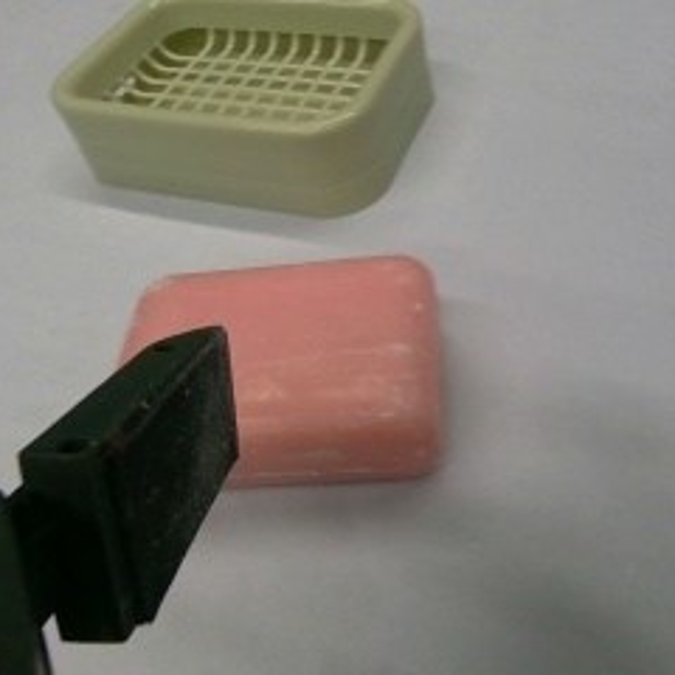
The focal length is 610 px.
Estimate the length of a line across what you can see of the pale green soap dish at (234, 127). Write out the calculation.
True size ~ 12.8 cm
Edge pixels: (57, 108), (428, 108)
Size in pixels = 428 - 57 = 371 px
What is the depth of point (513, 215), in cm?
19.8
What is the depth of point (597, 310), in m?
0.174
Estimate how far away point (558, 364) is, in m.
0.165
